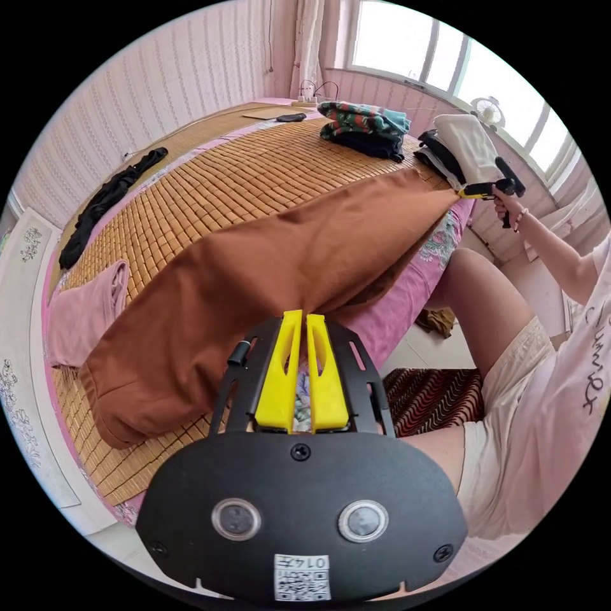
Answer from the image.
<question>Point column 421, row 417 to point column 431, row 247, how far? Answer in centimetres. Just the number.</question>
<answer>43.2</answer>
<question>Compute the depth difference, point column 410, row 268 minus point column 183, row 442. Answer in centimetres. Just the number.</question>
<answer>12.6</answer>
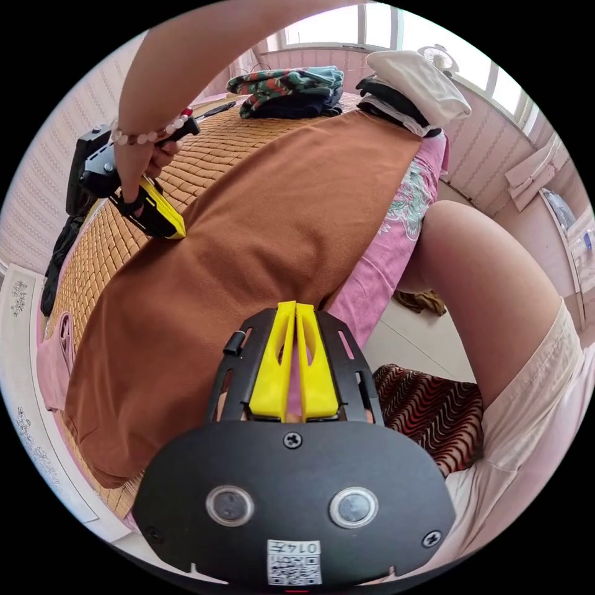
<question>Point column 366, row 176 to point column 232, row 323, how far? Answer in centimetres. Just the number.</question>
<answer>28.7</answer>
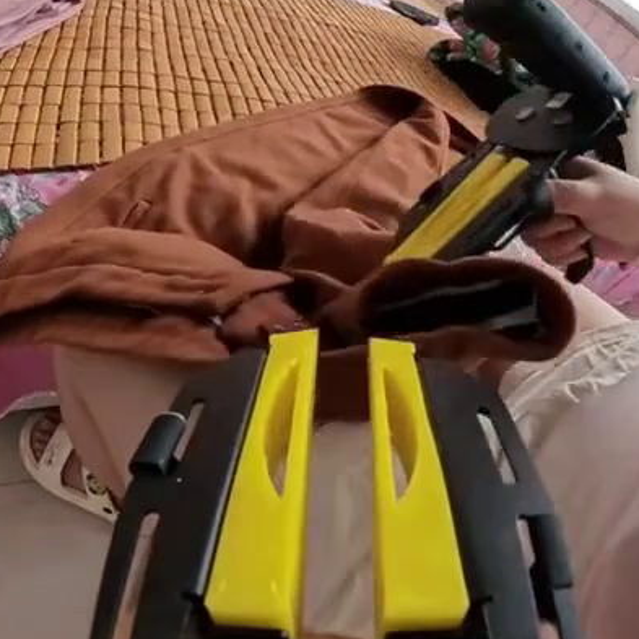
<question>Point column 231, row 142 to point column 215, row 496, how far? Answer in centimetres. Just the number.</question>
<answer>51.7</answer>
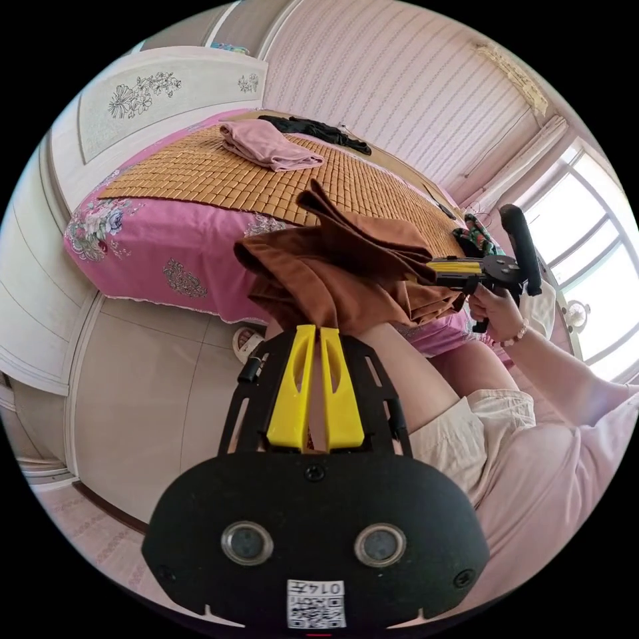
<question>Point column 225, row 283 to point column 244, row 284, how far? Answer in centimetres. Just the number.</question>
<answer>5.1</answer>
